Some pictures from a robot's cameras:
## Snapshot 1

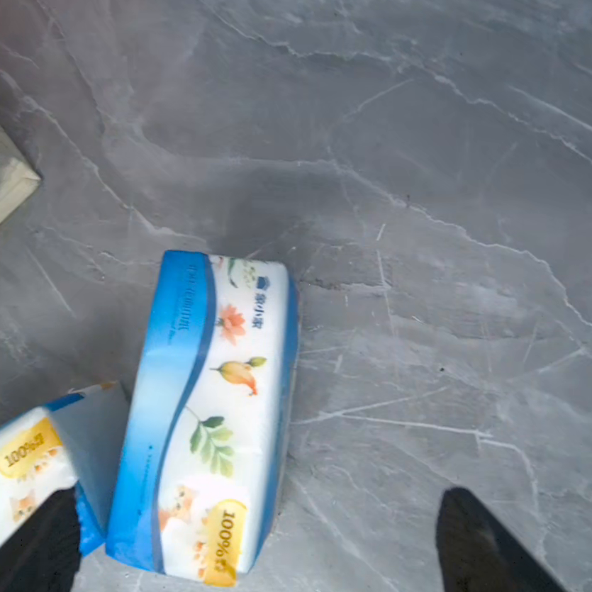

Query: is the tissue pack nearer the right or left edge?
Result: Left
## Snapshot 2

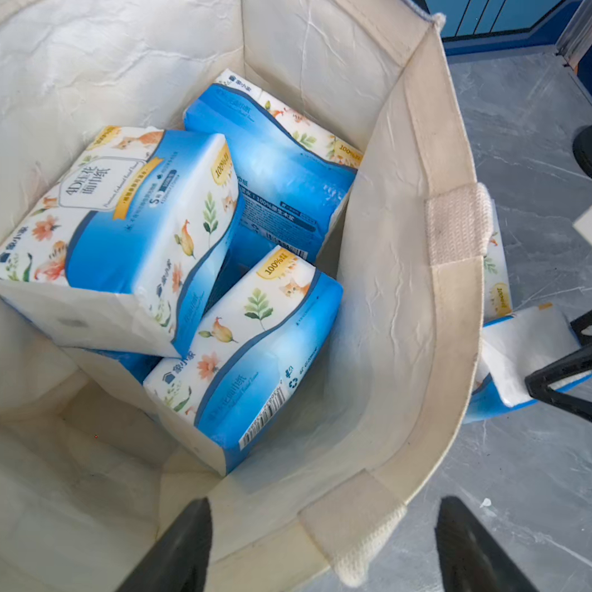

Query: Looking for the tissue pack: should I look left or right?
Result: Left
